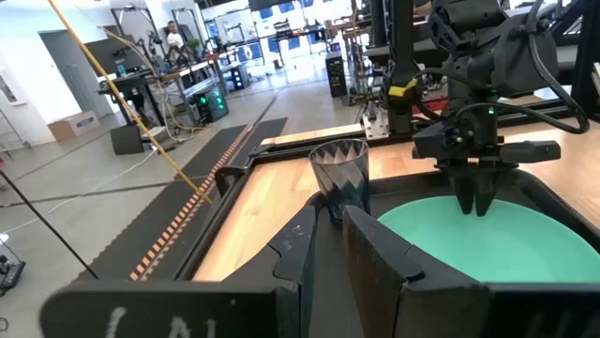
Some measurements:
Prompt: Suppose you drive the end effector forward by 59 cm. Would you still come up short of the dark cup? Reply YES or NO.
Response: NO

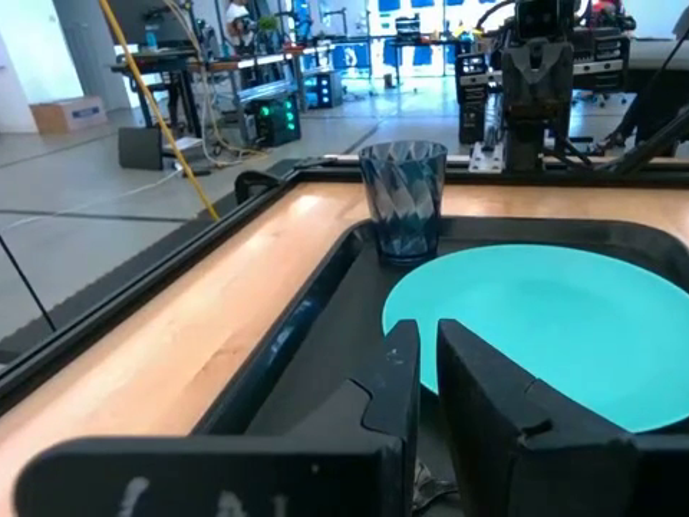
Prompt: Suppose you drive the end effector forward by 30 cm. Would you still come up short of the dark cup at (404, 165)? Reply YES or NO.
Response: YES

